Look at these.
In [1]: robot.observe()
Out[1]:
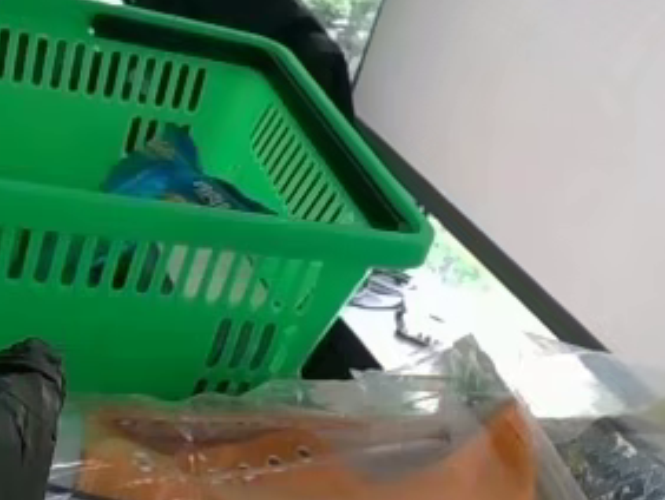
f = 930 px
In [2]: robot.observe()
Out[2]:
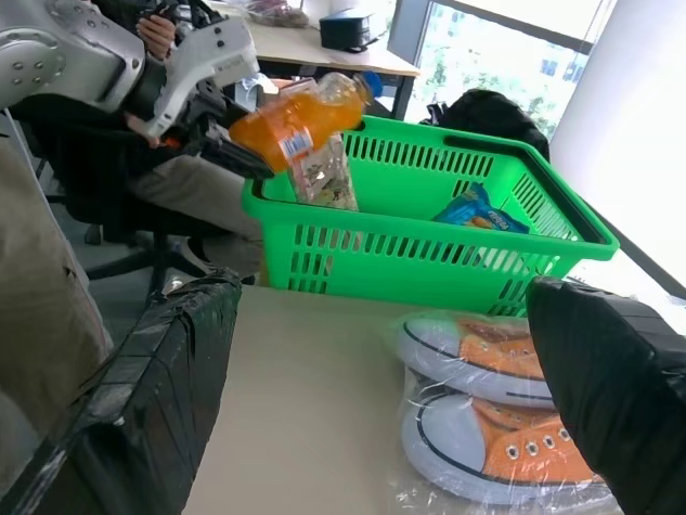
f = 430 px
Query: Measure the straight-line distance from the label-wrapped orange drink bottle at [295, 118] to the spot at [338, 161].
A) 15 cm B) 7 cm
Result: B
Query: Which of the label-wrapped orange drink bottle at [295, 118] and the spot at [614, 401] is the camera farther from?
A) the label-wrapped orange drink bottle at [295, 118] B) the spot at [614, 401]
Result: A
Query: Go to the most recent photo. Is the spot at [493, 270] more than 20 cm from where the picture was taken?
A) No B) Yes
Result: B
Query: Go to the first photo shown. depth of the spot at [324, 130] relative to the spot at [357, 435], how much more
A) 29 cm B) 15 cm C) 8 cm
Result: B
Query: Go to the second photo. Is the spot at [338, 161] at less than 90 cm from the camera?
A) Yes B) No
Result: A
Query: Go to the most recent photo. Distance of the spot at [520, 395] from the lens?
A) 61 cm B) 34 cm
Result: B
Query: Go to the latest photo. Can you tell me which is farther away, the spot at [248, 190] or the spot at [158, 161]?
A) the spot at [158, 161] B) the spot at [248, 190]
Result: A
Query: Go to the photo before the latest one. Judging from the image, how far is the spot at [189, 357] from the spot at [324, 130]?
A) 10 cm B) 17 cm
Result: B
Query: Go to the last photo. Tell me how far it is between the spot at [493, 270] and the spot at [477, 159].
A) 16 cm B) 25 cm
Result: B
